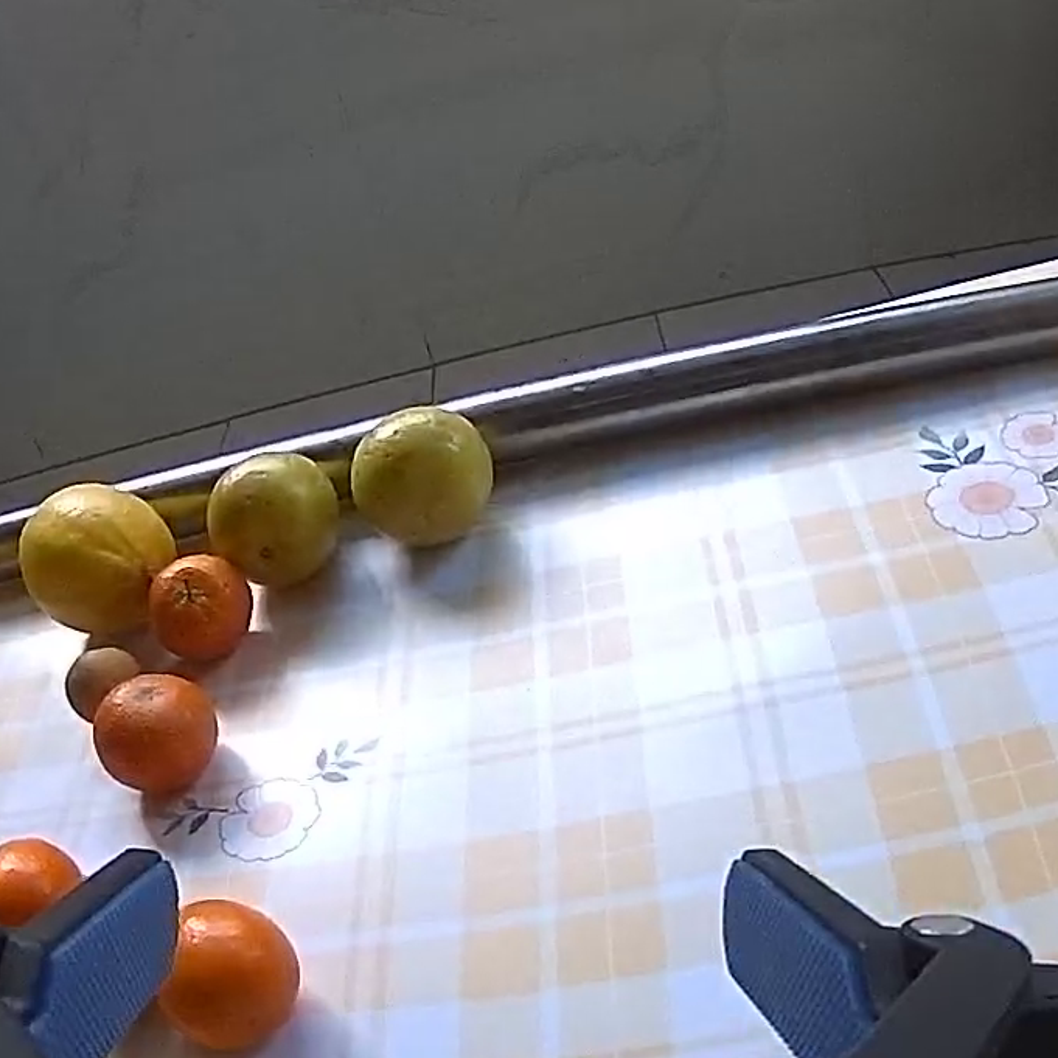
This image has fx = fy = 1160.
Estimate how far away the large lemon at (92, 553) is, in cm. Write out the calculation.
Physical size ≈ 5.0 cm
Edge pixels: (63, 622), (120, 491)
Size in pixels = √((120 - 63)² + (622 - 491)²) = 143 px
Depth = focal length × physical size / size in pixels = 1160 × 5.0 / 143 = 40.6 cm
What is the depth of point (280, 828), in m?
0.32
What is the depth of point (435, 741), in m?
0.33
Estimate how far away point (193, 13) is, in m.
1.21
